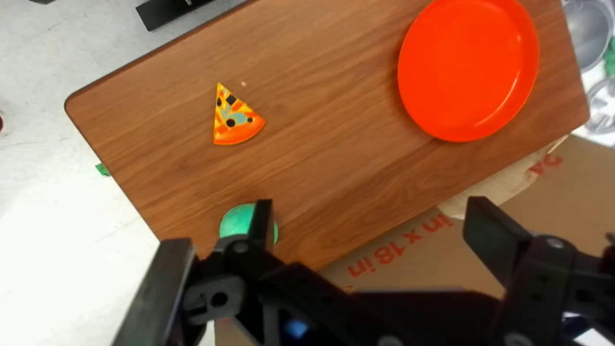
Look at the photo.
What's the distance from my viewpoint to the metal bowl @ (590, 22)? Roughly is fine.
32 inches

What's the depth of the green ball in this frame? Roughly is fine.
16 inches

